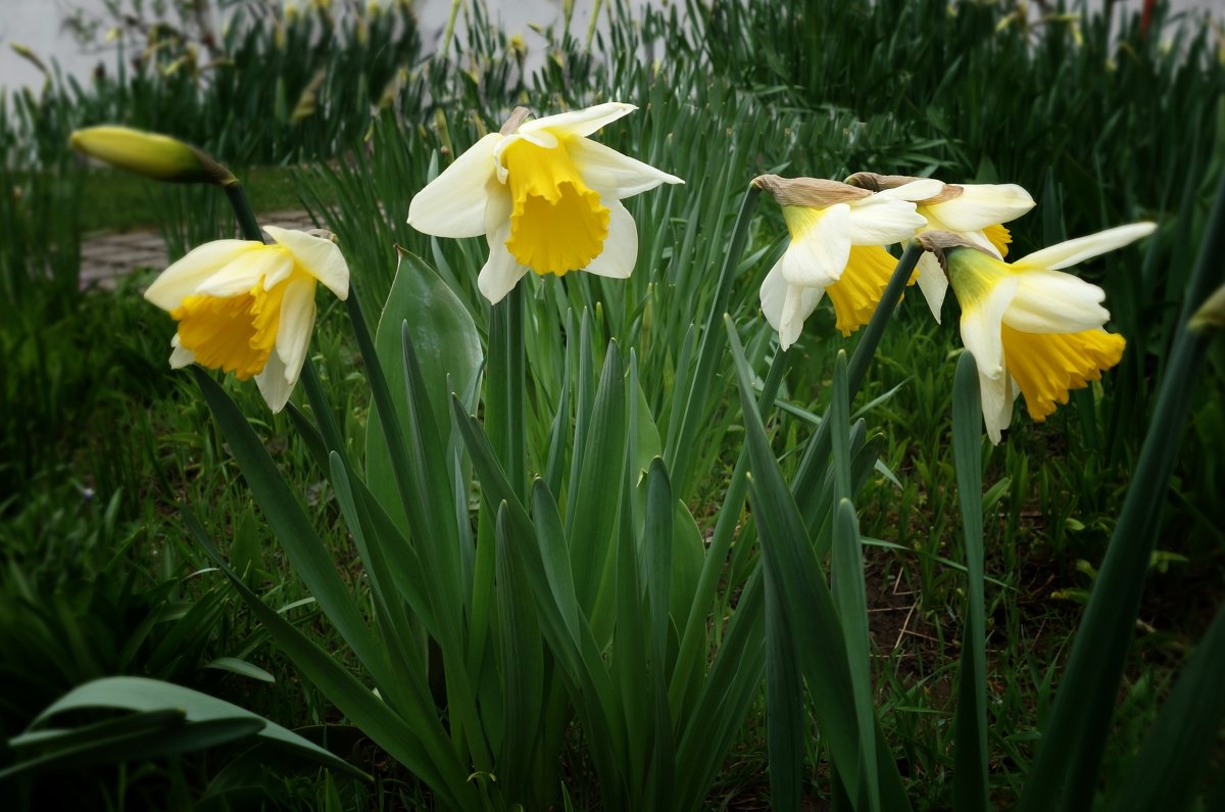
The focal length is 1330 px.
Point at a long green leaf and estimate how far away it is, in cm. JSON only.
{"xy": [179, 704], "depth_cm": 38.2}
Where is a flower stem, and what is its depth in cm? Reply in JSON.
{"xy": [852, 380], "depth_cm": 46.6}
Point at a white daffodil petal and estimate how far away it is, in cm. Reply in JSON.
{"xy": [1084, 246], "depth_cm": 41.7}
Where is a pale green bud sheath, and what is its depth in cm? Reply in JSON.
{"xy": [151, 154], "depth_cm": 38.9}
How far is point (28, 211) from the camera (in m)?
0.397
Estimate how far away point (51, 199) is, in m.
0.404
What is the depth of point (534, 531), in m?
0.490
